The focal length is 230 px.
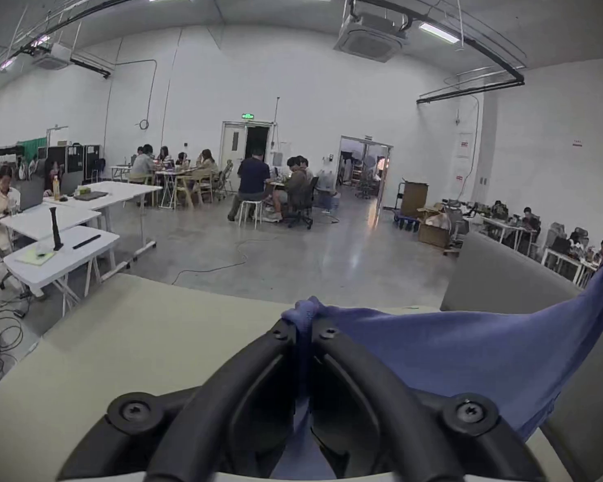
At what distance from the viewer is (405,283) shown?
105.24 inches

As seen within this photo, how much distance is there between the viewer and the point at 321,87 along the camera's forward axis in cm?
574.0

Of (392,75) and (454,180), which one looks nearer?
(392,75)

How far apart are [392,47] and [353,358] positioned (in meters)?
4.24

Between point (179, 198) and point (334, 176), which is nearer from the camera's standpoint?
point (179, 198)

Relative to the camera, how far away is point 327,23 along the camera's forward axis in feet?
14.55

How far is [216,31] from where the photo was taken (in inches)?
169.06

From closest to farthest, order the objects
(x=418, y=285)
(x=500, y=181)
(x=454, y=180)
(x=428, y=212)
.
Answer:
(x=418, y=285) → (x=428, y=212) → (x=500, y=181) → (x=454, y=180)

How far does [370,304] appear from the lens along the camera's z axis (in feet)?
7.19

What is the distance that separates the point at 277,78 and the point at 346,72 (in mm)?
2075

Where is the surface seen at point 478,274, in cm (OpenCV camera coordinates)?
(92.4, 19.9, 99.2)

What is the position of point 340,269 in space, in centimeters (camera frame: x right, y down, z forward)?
(48.5, 36.4, 285.6)

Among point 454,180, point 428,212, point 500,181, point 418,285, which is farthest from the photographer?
point 454,180

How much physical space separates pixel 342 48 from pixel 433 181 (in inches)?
227.24

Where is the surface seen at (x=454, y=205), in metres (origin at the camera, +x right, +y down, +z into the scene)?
(3.007, -0.628, 3.910)

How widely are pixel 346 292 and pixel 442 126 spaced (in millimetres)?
7368

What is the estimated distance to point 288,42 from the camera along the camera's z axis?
200.69 inches

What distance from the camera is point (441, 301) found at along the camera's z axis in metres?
2.29

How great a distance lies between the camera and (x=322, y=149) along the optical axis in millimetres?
6441

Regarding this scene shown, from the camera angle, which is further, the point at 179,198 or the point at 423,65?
the point at 423,65

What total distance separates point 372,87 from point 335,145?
2.26 meters

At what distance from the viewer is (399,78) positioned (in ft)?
18.75

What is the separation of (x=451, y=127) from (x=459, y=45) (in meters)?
3.11
